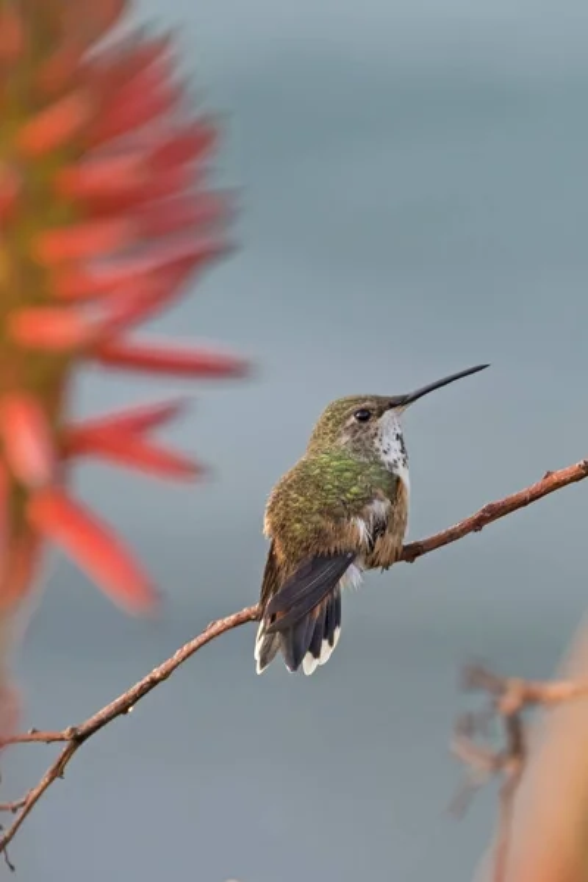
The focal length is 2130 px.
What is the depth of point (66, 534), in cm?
15.8
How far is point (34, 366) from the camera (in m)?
0.160
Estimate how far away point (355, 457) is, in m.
0.380
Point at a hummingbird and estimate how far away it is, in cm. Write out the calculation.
Location: (334, 524)
Opposite edges: (260, 671), (390, 397)
Apparent span = √((390 − 260)² + (671 − 397)²) = 303 px
True span ≈ 5.1 cm
Depth = focal length × true span / apparent span = 2130 × 5.1 / 303 = 35.9 cm
